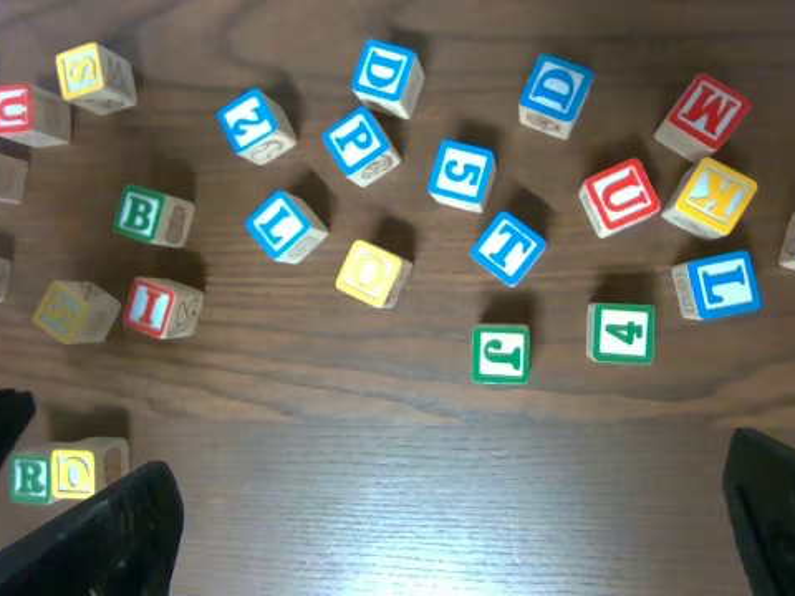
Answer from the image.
Printed on a clear overhead transparency and flipped over, which side of the yellow cube at <716, 189> would the wooden cube at <95, 72> show up on, left or right?
(A) left
(B) right
-> B
Were the yellow cube at <716, 189> swapped with the wooden cube at <95, 72>, would the yellow cube at <716, 189> move toward the left side of the frame?
(A) no
(B) yes
-> B
